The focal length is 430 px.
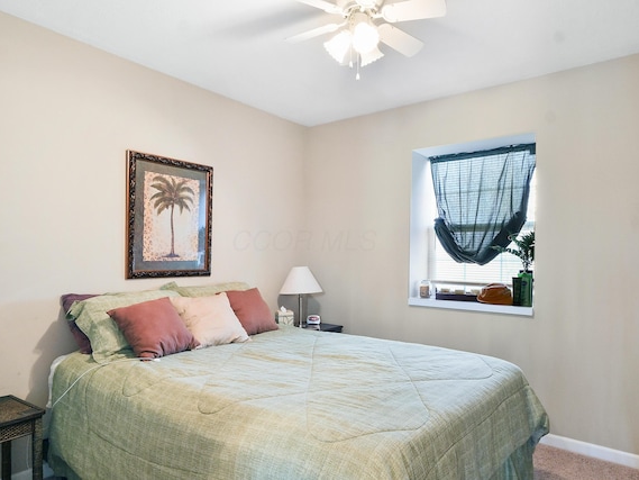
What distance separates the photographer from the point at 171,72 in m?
3.10

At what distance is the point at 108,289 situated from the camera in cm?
278

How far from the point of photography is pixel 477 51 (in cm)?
276

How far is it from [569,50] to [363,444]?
2.71 m

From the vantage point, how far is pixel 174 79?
3186 millimetres

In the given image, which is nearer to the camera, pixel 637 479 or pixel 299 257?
pixel 637 479

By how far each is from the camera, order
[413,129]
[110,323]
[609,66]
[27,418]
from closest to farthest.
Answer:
[27,418]
[110,323]
[609,66]
[413,129]

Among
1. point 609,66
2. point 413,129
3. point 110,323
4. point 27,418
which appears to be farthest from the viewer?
point 413,129

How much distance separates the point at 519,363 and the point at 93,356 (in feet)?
9.27

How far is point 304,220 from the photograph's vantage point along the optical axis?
14.5 ft

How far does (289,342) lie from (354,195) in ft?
5.76

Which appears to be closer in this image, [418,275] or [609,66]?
[609,66]

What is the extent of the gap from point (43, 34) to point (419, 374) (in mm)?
2836

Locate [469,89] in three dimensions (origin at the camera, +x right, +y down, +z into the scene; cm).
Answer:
(117, -118, 341)

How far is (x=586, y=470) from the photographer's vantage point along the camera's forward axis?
2.69 metres

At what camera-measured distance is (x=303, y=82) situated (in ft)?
10.7

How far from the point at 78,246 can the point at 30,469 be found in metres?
1.29

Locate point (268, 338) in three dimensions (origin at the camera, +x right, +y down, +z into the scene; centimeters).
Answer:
(-35, 68, 293)

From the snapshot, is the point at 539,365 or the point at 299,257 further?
the point at 299,257

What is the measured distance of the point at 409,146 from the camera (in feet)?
12.4

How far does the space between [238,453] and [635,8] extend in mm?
2842

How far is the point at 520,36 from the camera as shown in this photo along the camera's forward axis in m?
2.58

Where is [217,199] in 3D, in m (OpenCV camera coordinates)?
(-0.85, -0.33, 3.52)
